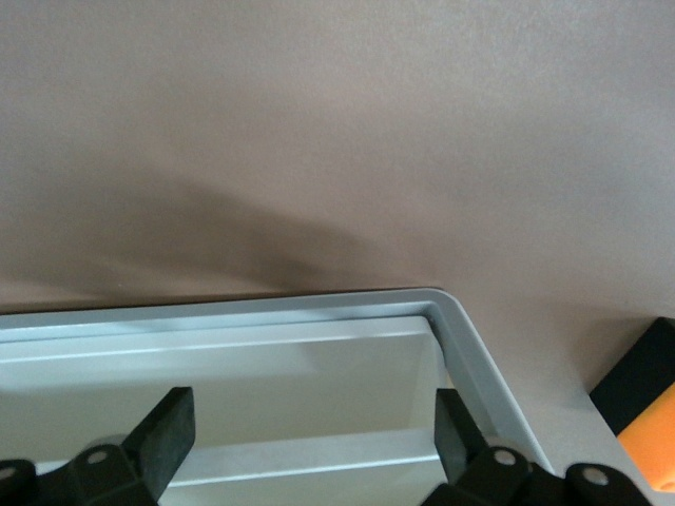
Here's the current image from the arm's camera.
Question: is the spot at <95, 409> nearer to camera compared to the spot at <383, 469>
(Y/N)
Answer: N

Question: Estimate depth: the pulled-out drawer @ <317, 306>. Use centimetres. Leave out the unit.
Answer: 20.4

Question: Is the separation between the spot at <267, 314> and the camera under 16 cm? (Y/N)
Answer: N

